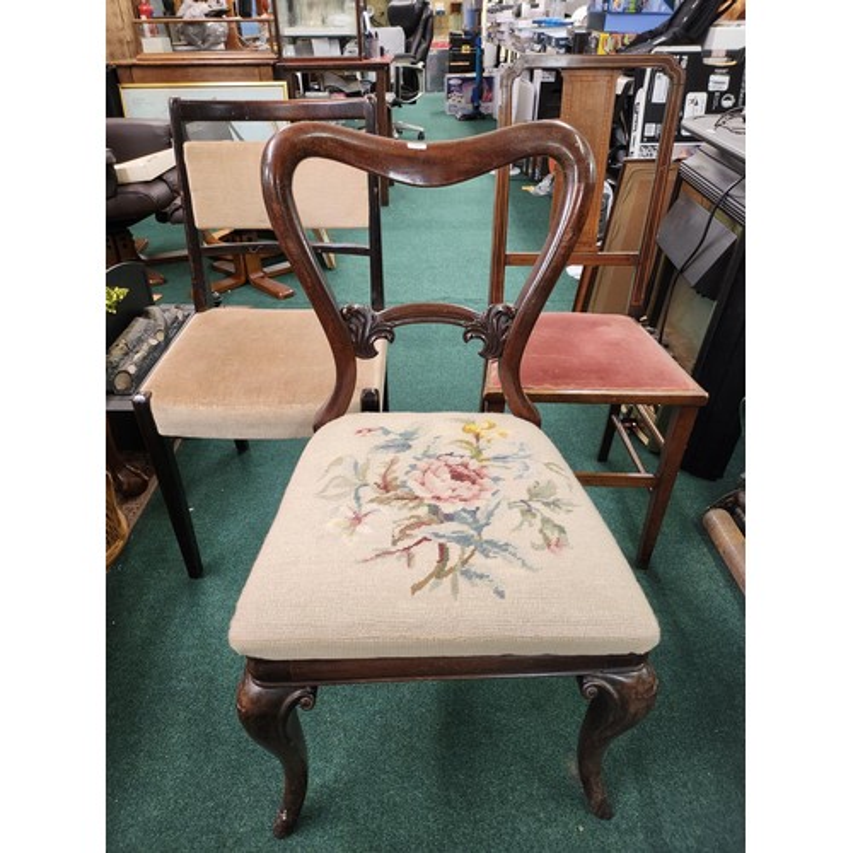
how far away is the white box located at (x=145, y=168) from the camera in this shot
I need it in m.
2.28 m.
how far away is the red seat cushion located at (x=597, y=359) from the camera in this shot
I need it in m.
1.27 m.
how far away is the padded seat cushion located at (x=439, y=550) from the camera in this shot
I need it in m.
0.86 m.
